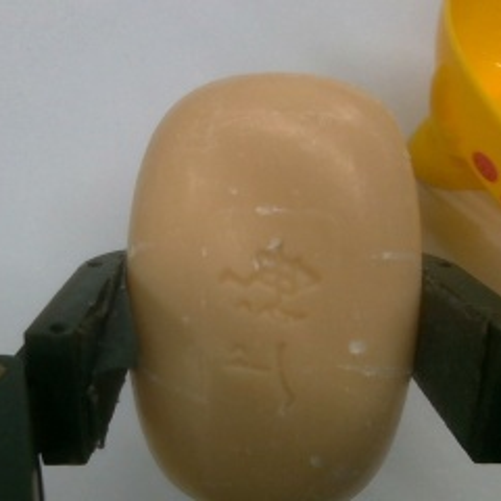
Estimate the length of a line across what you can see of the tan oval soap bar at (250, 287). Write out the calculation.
Real span ≈ 5.1 cm
Endpoints: (132, 287), (418, 287)
Span in the image = 418 - 132 = 286 px
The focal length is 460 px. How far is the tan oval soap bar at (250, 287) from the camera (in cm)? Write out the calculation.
Depth = focal length · real span / span in the image = 460 · 5.1 / 286 = 8.2 cm
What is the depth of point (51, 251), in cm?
16.6
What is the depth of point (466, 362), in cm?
7.4
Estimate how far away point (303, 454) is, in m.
0.08
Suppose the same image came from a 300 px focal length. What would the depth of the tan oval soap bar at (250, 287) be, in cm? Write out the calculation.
Depth = focal length · real span / span in the image = 300 · 5.1 / 286 = 5.3 cm
